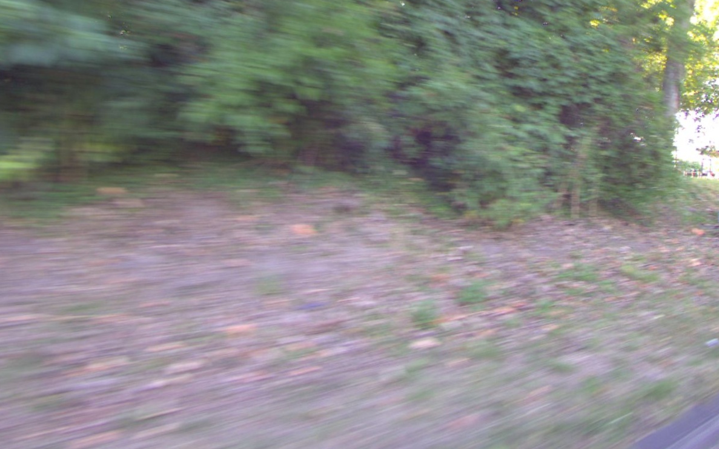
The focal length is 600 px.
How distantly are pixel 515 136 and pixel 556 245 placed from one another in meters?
2.17

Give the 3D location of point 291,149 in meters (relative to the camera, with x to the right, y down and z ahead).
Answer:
(-0.82, -0.88, 7.30)

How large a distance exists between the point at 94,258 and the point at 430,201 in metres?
4.16

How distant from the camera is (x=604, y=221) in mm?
9073

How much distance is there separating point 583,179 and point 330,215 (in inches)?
215

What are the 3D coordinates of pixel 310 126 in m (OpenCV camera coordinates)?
(-0.56, -1.09, 6.92)

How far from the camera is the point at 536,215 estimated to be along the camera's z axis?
27.6ft

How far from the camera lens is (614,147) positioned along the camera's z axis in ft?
30.7

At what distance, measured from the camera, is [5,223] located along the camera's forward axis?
4673 mm

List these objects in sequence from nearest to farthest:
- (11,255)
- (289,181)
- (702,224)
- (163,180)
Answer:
1. (11,255)
2. (163,180)
3. (289,181)
4. (702,224)

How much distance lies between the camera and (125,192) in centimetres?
546

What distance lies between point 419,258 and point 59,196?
129 inches

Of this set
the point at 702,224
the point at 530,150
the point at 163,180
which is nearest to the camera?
the point at 163,180

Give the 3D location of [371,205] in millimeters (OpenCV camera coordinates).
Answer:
(132, -207, 6557)

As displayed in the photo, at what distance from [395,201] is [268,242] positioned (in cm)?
218

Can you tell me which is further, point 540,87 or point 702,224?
point 702,224

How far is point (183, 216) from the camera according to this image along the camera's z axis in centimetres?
530

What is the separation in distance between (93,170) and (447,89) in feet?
13.1

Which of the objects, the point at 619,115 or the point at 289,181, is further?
the point at 619,115

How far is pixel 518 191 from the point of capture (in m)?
7.45

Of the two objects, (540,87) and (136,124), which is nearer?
(136,124)

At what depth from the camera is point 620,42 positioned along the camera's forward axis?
9.88m

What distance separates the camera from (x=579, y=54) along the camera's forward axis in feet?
30.0
